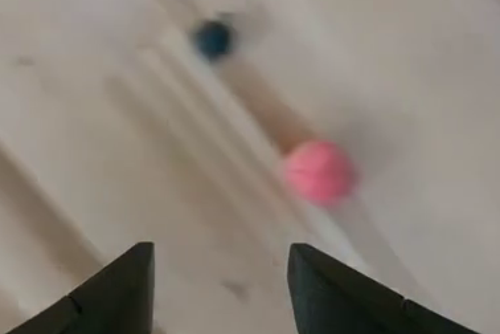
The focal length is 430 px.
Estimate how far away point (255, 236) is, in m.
0.183
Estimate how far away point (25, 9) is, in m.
0.168
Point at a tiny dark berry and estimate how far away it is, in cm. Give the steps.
Location: (213, 36)
Edges: (212, 20), (212, 61)
Span in the image = 61 - 20 = 41 px
Actual span: about 1.5 cm
Depth = focal length * actual span / span in the image = 430 * 1.5 / 41 = 15.7 cm
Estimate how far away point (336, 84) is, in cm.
17.1
